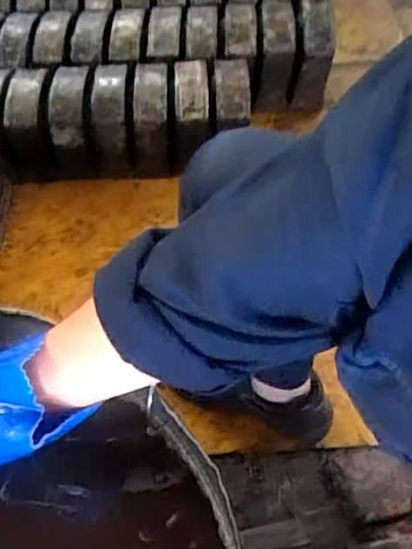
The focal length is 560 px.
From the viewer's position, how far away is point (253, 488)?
80.6 centimetres

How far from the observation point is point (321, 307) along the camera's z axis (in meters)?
0.320

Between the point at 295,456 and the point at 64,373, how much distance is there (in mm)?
519

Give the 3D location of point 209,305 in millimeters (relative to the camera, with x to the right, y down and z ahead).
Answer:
(0, 18, 334)

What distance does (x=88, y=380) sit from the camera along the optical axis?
41.1 cm

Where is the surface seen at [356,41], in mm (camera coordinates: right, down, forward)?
(312, -497, 1241)

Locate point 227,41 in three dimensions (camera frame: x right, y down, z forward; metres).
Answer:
(0.034, -0.428, 1.032)

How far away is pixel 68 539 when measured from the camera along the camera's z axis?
58.4 cm

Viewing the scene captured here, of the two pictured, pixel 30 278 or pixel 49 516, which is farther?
pixel 30 278

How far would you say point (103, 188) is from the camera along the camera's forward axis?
1.052m

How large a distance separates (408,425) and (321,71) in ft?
2.996

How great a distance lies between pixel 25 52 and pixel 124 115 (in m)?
0.262

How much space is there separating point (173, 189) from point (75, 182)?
0.189 meters

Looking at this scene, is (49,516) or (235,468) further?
(235,468)

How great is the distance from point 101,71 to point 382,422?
85.9 centimetres

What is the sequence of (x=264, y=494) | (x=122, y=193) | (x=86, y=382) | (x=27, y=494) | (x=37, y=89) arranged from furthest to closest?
(x=122, y=193) → (x=37, y=89) → (x=264, y=494) → (x=27, y=494) → (x=86, y=382)

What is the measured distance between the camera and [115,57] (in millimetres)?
1025

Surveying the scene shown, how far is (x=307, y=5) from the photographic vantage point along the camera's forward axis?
108.9 cm

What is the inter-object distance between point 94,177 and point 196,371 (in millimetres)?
771

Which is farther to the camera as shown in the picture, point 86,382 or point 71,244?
point 71,244

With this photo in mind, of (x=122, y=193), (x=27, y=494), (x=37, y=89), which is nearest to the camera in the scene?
(x=27, y=494)

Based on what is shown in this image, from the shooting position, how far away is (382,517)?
721 mm

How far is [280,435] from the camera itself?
82.3 centimetres
